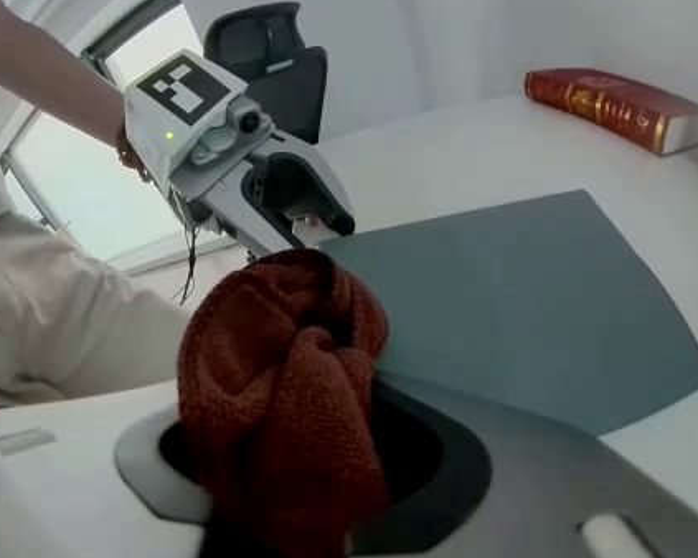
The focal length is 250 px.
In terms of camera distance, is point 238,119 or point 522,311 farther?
point 238,119

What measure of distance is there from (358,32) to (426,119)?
3.631ft

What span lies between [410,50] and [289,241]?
146.6 centimetres

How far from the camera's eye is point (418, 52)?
0.97 meters

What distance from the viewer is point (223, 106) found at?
14.0 cm

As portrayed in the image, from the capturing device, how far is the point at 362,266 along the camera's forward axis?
7.02 inches

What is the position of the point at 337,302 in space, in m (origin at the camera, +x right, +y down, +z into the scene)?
(-0.004, 0.009, 0.095)

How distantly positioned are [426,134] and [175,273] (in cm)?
225.4

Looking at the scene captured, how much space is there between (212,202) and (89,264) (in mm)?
232

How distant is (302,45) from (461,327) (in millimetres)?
926

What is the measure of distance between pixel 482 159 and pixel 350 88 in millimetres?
1277

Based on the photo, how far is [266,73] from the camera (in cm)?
53.1

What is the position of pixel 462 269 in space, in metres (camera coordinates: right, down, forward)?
(0.071, -0.005, 0.154)

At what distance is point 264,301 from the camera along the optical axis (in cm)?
7.9

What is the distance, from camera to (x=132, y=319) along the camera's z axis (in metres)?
0.24

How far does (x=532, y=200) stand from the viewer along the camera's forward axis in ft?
0.58

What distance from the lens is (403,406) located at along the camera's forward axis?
7.3cm

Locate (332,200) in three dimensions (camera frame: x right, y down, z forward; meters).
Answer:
(-0.013, -0.066, 0.201)

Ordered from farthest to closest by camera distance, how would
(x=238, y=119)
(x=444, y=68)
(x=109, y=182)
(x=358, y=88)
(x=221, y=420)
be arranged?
(x=109, y=182) > (x=358, y=88) > (x=444, y=68) > (x=238, y=119) > (x=221, y=420)

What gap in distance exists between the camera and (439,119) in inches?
14.49

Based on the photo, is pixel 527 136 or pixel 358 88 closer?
pixel 527 136

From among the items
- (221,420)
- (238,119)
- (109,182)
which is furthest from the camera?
(109,182)

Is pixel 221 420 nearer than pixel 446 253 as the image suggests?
Yes
